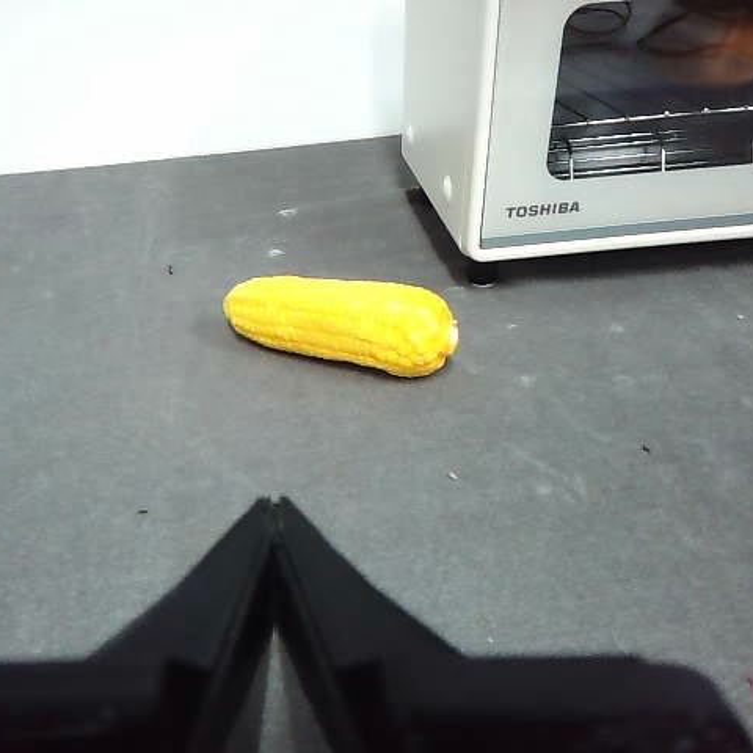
- camera range to the corn cob located at 394,328: 344 mm
- the corn cob located at 394,328 side-to-side offset: right by 58 mm
